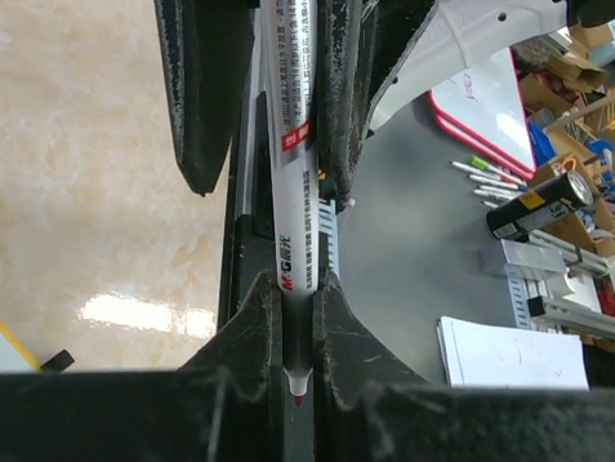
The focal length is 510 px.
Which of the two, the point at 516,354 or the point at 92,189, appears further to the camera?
the point at 516,354

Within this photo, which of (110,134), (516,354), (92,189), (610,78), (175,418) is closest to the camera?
(175,418)

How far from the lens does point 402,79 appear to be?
1.482 ft

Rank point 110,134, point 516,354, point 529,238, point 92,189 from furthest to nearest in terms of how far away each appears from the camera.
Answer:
1. point 529,238
2. point 516,354
3. point 110,134
4. point 92,189

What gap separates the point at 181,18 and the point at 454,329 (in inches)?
24.48

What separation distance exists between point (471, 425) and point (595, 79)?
11.730ft

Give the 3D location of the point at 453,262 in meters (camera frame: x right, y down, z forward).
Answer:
(0.208, 0.045, 0.727)

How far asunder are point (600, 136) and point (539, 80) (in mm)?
492

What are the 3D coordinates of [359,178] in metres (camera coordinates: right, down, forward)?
(0.069, -0.070, 0.677)

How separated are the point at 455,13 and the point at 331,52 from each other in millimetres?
385

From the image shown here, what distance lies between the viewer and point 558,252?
0.841m

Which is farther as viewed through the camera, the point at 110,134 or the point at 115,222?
the point at 110,134

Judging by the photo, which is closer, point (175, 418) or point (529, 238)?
point (175, 418)

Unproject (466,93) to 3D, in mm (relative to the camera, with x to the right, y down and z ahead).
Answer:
(289, -251, 917)

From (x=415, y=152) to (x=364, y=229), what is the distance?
200mm

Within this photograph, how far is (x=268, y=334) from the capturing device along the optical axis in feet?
0.317

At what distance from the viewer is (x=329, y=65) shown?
9.8 cm

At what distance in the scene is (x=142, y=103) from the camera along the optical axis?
0.524 meters

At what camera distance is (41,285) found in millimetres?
401

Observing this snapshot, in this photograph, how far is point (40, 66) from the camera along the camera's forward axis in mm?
471

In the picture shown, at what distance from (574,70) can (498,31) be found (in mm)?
2905

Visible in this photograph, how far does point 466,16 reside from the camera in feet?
1.394

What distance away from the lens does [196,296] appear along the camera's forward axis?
1.577 feet
